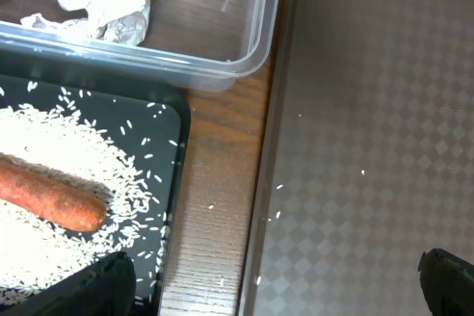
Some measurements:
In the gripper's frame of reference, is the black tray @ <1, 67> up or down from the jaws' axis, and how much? up by 0.032 meters
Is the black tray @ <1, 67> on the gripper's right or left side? left
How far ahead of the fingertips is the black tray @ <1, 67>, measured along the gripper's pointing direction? 0.157 meters
